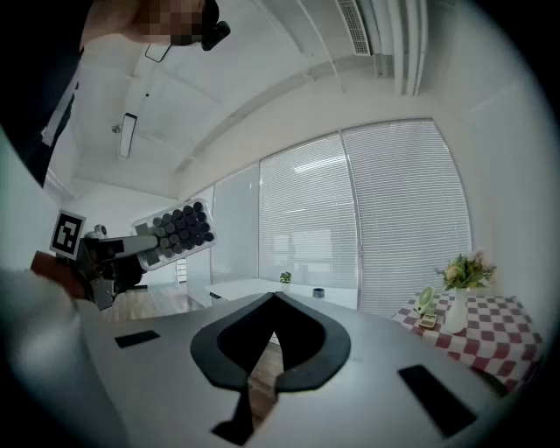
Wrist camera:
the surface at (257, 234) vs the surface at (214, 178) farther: the surface at (214, 178)
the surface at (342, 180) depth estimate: 105.5 cm
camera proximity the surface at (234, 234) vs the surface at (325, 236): the surface at (325, 236)
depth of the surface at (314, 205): 117.6 cm
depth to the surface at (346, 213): 102.0 cm
